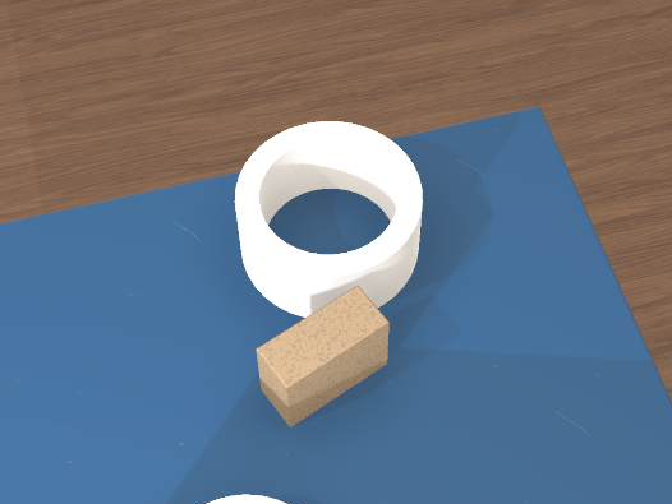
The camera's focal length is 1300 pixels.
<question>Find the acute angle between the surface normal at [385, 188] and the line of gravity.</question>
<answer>around 90°</answer>
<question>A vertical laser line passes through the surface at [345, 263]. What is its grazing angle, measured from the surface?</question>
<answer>around 90°</answer>
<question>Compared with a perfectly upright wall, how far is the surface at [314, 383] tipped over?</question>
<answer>around 0°</answer>
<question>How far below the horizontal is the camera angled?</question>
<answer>around 58°</answer>
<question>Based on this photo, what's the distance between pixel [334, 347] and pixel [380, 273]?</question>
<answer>around 2in</answer>
